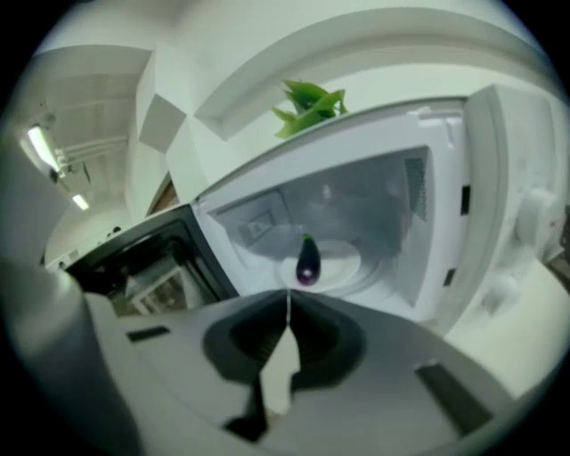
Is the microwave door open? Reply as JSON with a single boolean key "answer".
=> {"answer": true}
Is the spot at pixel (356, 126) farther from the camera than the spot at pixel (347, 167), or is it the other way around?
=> The spot at pixel (347, 167).
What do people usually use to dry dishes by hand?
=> A dish towel
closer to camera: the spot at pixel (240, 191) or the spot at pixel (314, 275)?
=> The spot at pixel (240, 191).
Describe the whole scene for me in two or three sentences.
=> A wide fisheye view from a gripper faces a white microwave with its door swung open to the left. A dark purple eggplant with a green stem sits on the plate inside, and some green leaves rest on top of the microwave. The room around it is mostly white, with bright ceiling lights on the left.
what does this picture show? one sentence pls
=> A gripper's fisheye camera view of an open white microwave with an eggplant inside and green leaves on top.
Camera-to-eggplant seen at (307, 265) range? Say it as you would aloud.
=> Twenty-one centimetres.
